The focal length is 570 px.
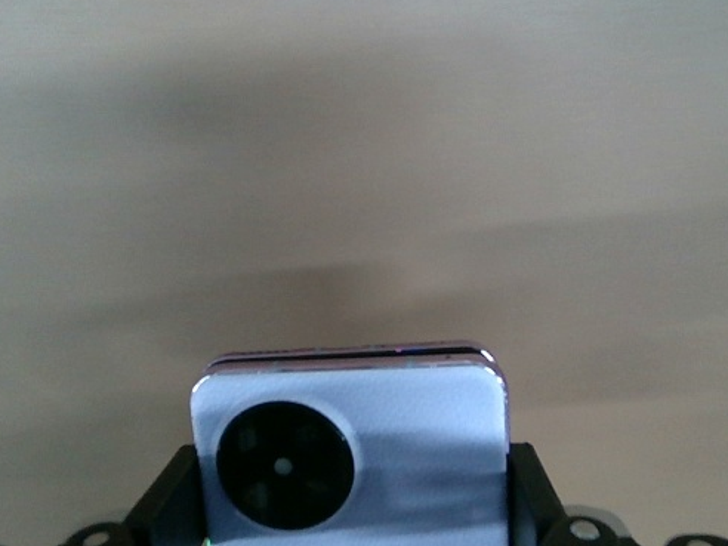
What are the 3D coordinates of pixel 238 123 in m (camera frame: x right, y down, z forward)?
(-0.046, -0.055, 0.213)

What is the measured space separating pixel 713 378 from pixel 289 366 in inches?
8.21

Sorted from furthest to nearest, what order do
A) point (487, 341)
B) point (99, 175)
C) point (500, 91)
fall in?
1. point (487, 341)
2. point (99, 175)
3. point (500, 91)

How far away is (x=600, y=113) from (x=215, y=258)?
0.16 meters

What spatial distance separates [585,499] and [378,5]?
0.25 metres

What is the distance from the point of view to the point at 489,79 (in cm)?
20.1

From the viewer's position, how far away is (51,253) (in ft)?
0.79

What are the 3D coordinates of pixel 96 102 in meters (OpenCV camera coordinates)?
(-0.098, -0.063, 0.212)

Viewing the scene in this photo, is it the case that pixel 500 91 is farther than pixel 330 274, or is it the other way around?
pixel 330 274

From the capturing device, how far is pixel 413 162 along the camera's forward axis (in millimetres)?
215

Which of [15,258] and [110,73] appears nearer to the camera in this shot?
[110,73]

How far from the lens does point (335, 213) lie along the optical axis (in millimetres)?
226

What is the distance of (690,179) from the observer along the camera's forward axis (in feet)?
0.70

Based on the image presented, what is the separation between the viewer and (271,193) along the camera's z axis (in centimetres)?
22.4

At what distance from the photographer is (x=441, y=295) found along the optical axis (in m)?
0.24

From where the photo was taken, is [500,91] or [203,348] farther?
[203,348]

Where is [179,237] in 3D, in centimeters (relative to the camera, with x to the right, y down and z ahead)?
(-7.4, -1.4, 23.4)

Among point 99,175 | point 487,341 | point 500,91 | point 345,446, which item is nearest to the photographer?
point 345,446

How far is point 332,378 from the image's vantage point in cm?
13.5

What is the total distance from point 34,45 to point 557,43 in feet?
0.61

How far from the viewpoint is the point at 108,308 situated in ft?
0.82

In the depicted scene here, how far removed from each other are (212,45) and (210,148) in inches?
1.47

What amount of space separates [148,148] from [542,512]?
183mm
